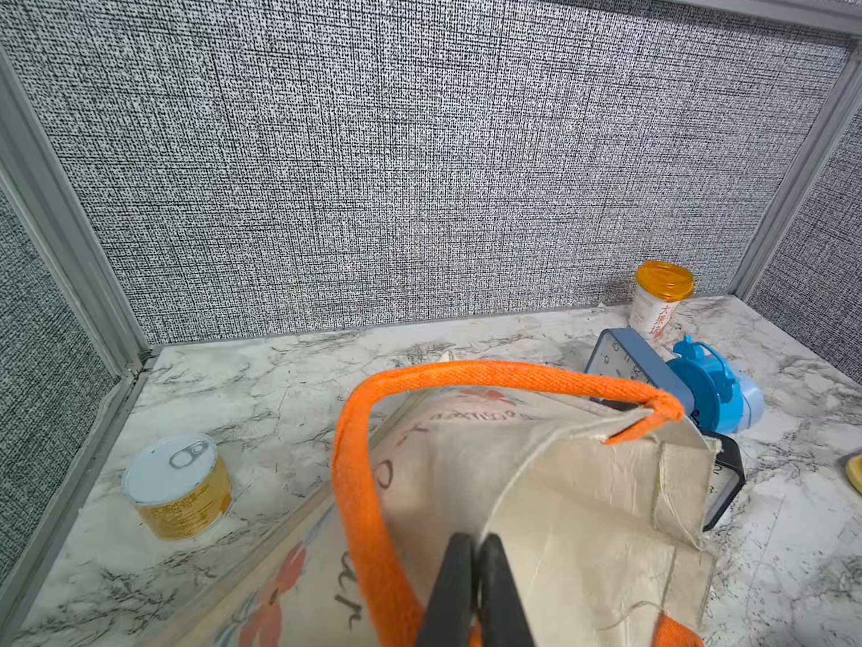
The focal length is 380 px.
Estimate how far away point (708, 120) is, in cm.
65.4
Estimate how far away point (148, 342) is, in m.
0.579
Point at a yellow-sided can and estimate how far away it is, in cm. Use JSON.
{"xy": [176, 484], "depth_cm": 34.3}
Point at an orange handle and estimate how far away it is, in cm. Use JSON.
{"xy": [396, 610], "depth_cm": 8.9}
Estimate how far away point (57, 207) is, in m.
0.446
